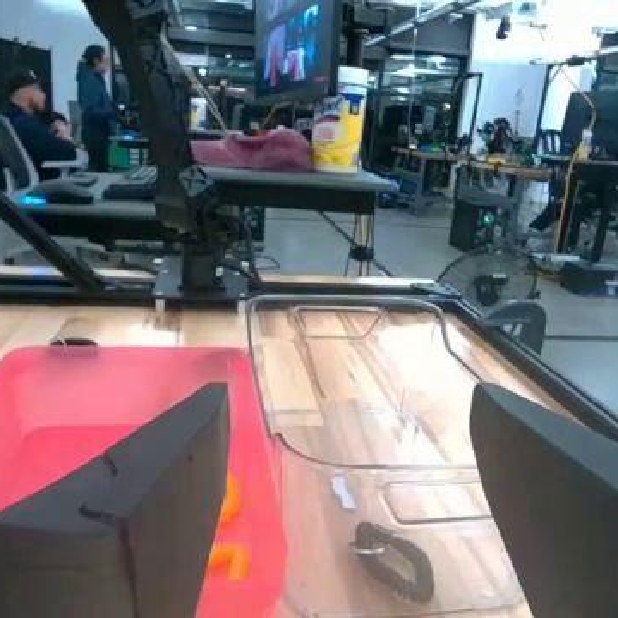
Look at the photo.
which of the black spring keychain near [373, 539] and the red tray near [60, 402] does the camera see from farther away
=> red tray
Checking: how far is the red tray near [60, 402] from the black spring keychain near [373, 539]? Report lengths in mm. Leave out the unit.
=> 265
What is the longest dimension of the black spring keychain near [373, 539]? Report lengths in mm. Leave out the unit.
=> 58
